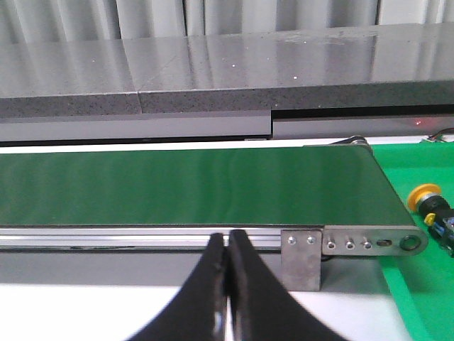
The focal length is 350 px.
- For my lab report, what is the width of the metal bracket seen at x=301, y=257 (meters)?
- 0.034 m
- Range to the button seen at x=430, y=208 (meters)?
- 0.367 m
